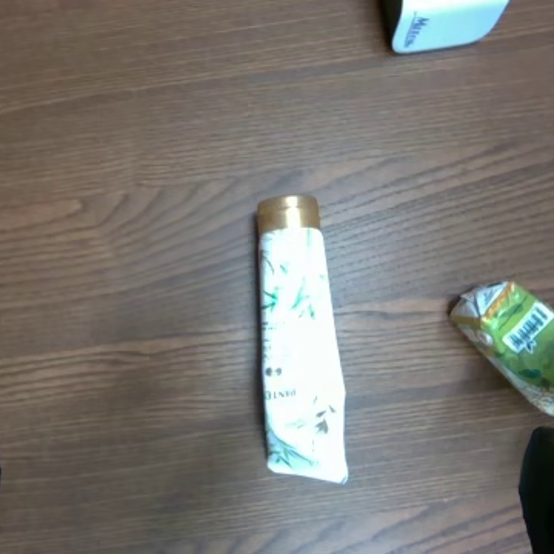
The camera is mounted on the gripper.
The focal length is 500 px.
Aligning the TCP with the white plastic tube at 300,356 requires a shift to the right.
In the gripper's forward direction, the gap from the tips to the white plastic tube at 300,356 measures 22 centimetres.
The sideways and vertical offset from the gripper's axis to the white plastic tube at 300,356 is 4 centimetres right and 13 centimetres down.
